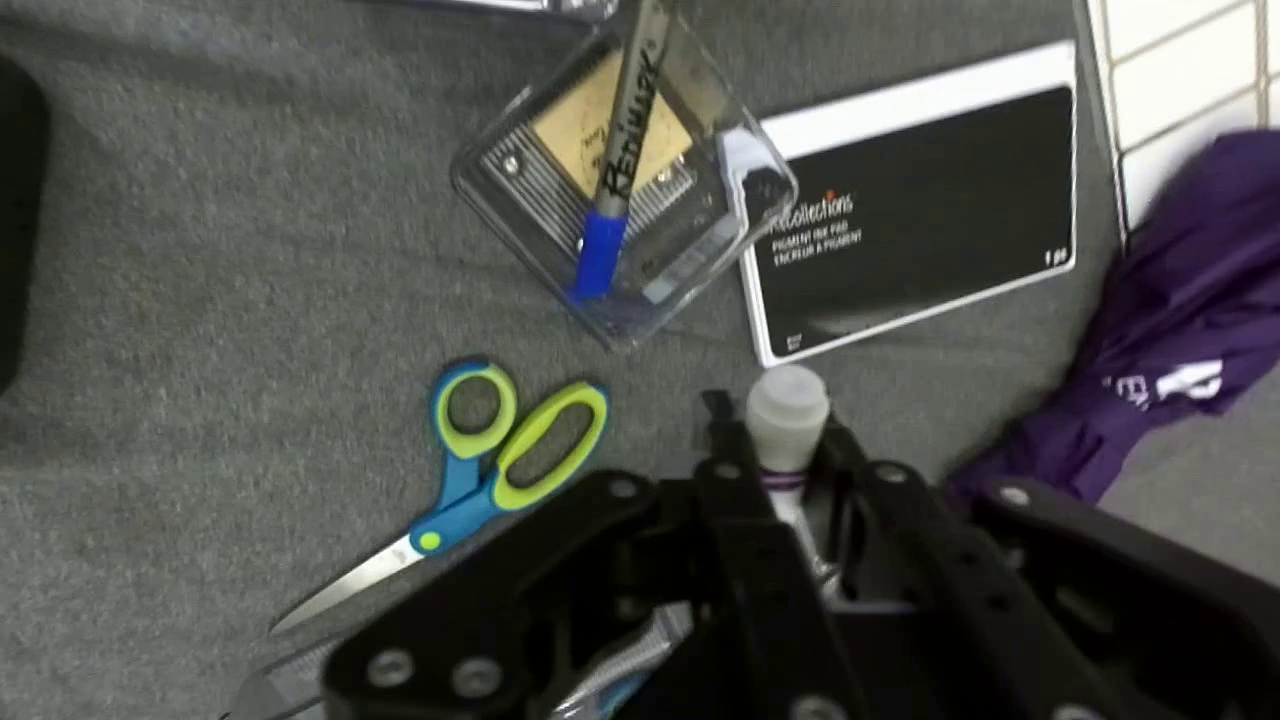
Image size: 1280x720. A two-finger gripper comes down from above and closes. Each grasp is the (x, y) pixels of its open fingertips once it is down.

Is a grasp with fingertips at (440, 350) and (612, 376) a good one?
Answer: No

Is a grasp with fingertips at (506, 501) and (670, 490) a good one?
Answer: No

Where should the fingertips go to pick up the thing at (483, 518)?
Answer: [[421, 455], [588, 472]]

